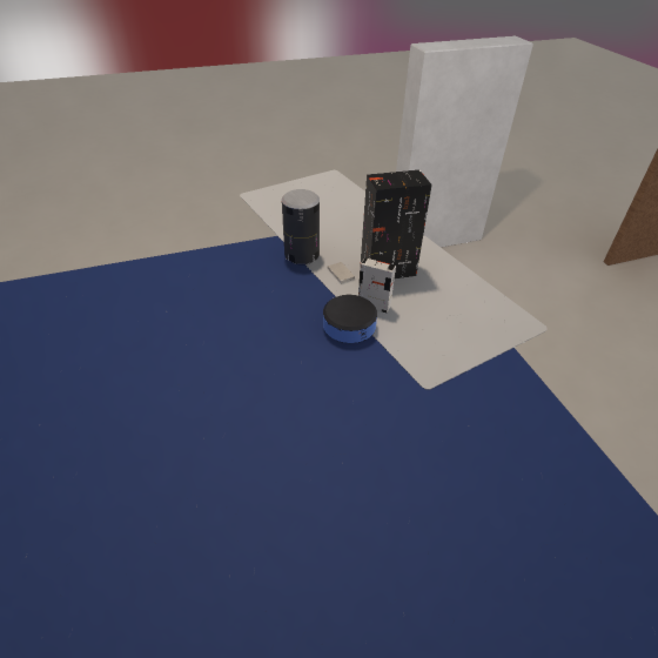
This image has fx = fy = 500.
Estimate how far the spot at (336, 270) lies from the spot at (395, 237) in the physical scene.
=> 12.6 cm.
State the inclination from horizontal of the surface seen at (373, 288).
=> 90°.
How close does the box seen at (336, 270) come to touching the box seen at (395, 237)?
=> 2.1 cm.
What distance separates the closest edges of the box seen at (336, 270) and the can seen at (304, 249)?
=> 2.9 cm.
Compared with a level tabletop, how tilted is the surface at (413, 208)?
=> 90°.
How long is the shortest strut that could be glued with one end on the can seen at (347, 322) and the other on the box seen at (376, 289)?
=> 1.2 cm.
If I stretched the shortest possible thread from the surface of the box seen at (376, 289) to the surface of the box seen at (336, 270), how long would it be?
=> 5.2 cm.
